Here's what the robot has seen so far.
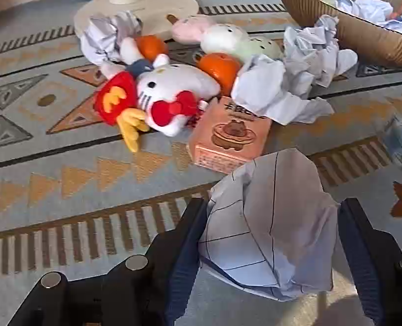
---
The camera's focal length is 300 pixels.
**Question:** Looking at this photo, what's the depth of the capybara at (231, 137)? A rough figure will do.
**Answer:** 194 mm

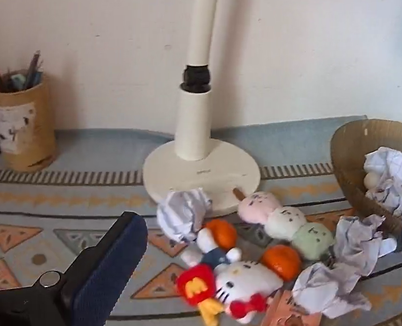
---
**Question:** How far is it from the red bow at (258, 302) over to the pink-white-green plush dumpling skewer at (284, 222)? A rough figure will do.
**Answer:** 106 mm

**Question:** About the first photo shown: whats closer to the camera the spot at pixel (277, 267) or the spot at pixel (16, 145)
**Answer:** the spot at pixel (277, 267)

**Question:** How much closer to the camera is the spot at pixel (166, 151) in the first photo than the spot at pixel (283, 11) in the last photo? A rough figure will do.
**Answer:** 179 mm

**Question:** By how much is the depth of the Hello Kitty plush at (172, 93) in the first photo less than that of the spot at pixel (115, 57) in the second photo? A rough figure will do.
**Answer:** 213 mm

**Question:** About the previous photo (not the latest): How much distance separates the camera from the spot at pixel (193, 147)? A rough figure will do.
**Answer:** 190 mm

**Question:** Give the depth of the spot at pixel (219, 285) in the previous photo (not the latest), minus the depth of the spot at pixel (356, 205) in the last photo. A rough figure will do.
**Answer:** -167 mm

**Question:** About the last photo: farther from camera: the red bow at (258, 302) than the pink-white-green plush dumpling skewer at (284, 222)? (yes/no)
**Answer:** no

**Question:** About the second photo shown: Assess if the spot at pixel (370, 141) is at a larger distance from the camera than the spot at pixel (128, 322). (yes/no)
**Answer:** yes

